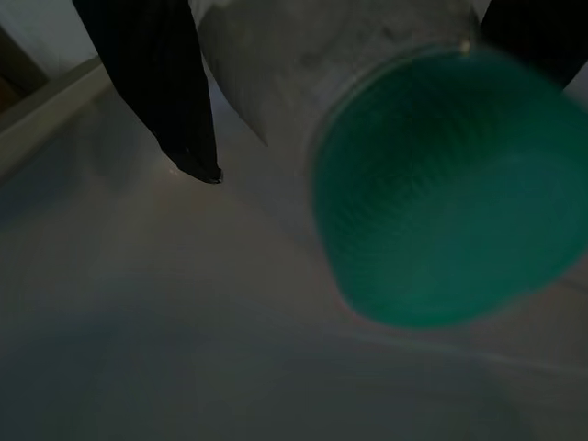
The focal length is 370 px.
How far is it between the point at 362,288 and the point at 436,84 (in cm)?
4.6

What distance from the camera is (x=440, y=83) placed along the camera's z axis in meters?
0.060

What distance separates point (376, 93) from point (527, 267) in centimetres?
5.5

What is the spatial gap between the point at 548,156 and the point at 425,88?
25mm

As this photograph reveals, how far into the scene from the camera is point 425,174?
2.56 inches

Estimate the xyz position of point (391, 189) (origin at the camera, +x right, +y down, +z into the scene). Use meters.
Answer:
(0.018, -0.007, 0.068)

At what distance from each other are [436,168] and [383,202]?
0.037 feet

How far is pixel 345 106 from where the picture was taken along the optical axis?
0.221 ft

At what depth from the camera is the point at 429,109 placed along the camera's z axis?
6.1 centimetres

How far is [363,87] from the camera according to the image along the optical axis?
0.065m

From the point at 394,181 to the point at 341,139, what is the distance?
1.3 cm

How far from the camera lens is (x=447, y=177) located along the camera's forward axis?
0.213 ft

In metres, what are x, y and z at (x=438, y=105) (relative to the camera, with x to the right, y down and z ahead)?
(0.024, -0.020, 0.061)

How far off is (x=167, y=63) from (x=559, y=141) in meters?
0.070

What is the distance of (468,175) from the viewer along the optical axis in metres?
0.065

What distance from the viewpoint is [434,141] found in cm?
6.2

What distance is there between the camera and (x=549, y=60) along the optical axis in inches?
2.56

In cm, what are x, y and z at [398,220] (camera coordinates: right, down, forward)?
(2.0, -0.1, 7.1)
